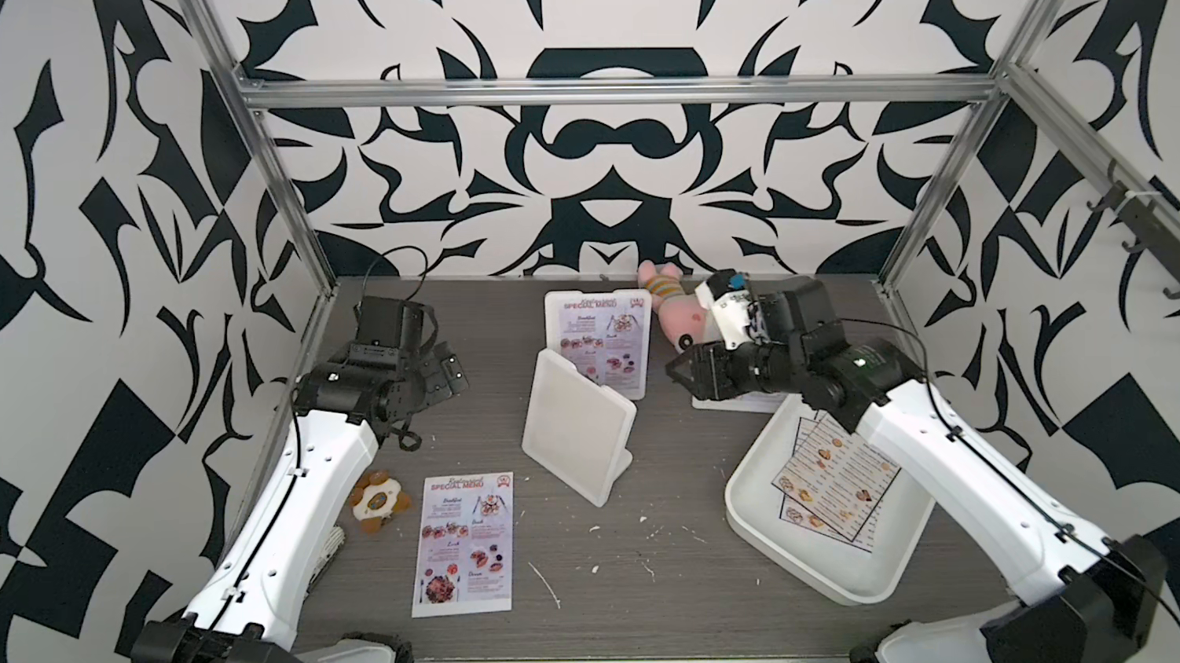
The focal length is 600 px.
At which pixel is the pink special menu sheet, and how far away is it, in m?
(463, 564), 0.868 m
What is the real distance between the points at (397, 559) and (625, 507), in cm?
34.7
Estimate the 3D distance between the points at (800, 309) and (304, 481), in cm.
46.2
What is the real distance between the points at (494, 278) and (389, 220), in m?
0.24
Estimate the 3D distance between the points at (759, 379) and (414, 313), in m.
0.37
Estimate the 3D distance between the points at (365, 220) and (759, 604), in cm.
98.4
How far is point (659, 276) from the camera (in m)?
1.16
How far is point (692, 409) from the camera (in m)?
1.03
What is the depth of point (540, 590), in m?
0.84
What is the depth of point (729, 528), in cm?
88.5
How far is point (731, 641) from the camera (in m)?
0.81
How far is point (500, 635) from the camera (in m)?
0.81
